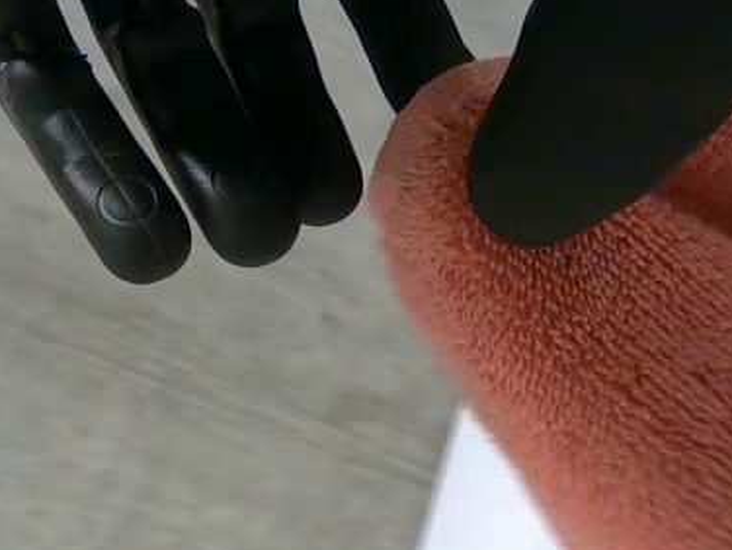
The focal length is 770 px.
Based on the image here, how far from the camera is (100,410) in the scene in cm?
60.4

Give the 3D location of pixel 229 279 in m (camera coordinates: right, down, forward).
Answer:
(-0.119, 0.004, 0.664)

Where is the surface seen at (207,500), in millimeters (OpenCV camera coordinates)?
(-130, 185, 624)

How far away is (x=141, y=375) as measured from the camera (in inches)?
24.47

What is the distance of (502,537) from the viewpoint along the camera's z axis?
0.579 meters

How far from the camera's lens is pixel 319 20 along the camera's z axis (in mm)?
745

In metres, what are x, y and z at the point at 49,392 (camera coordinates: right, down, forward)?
(-0.248, 0.093, 0.592)

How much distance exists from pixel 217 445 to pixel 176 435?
0.035m

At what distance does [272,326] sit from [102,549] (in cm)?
22.4

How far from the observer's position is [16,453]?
1.887 feet

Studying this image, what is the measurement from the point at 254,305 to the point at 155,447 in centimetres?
14.5

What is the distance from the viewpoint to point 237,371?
0.652 metres

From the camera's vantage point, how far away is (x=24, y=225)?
0.606 metres

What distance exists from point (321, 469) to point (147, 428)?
153 millimetres

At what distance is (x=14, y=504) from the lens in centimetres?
56.9

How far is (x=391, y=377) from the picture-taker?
706 mm

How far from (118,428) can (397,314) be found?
0.268 metres
